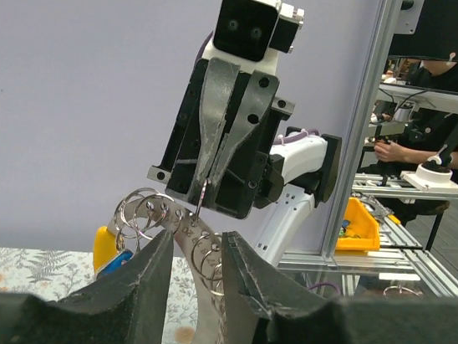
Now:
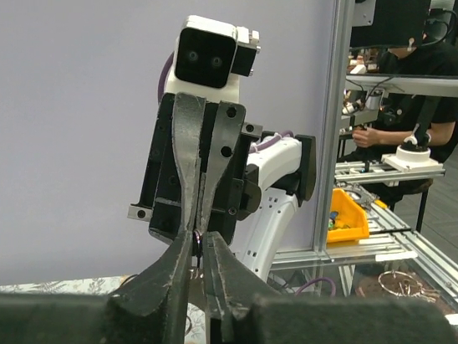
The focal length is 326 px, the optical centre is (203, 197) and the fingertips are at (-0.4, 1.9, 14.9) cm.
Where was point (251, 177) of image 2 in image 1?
[276, 166]
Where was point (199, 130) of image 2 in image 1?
[228, 95]
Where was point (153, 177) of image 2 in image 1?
[177, 142]
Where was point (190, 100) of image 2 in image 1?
[223, 66]
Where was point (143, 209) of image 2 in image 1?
[163, 171]
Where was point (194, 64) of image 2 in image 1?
[233, 33]
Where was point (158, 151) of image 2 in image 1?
[185, 115]
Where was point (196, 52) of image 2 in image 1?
[237, 21]
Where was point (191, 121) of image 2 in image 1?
[222, 86]
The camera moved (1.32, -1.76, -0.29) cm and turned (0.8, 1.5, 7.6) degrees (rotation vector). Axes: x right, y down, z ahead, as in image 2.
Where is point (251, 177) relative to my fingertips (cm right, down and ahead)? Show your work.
Match in image 1: (276, 166)
Lens distortion: small
Corrected for the turn = (276, 166) rotated by (-0.8, -1.5, -7.6) degrees = (263, 162)
Disparity in y = 162 − 177 = -15 px
Pixels from centre = 162 − 197 = -35 px
Depth = (focal length × move down − pixels from centre × move ahead) / disparity = (326 × (-1.76) − (-35) × (-0.29)) / (-15) = (-573.76 − 10.15) / (-15) = -583.91 / (-15) = 38.9 cm
Right of the camera = (x − centre x) × depth / focal length = (251 − 203) × 38.9 / 326 = 5.7 cm
Down from the camera = (y − centre y) × depth / focal length = (177 − 197) × 38.9 / 326 = -2.4 cm
Offset = (right, down, depth) − fingertips = (5.7, -2.4, 38.9) − (-0.4, 1.9, 14.9) = (6.1, -4.3, 24.0) cm
Between the fingers? no
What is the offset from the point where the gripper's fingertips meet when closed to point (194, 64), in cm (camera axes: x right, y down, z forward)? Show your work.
Match in image 1: (233, 33)
Lens distortion: small
Corrected for the turn = (233, 33) rotated by (-0.8, -1.5, -7.6) degrees = (203, 37)
Disparity in y = 37 − 64 = -27 px
Pixels from centre = 37 − 197 = -160 px
Depth = (focal length × move down − pixels from centre × move ahead) / disparity = (326 × (-1.76) − (-160) × (-0.29)) / (-27) = (-573.76 − 46.4) / (-27) = -620.16 / (-27) = 23.0 cm
Right of the camera = (x − centre x) × depth / focal length = (194 − 203) × 23.0 / 326 = -0.6 cm
Down from the camera = (y − centre y) × depth / focal length = (64 − 197) × 23.0 / 326 = -9.4 cm
Offset = (right, down, depth) − fingertips = (-0.6, -9.4, 23.0) − (-0.4, 1.9, 14.9) = (-0.2, -11.3, 8.1) cm
Between the fingers? no
